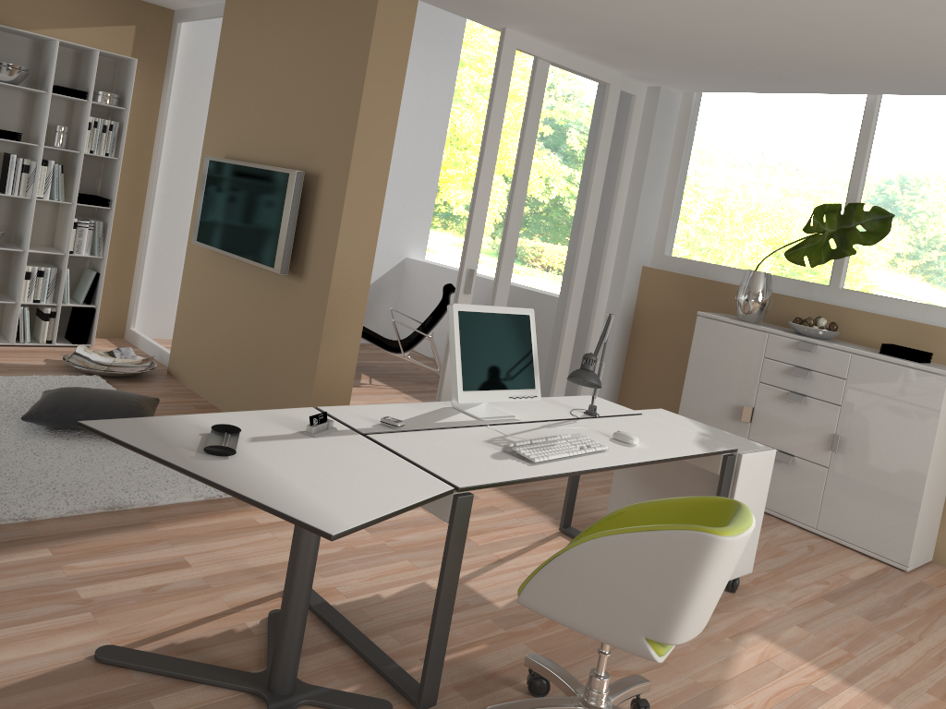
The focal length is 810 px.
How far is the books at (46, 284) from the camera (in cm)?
583.2
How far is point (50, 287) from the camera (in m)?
5.841
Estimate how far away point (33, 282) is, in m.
5.757
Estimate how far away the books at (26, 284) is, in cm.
574.3
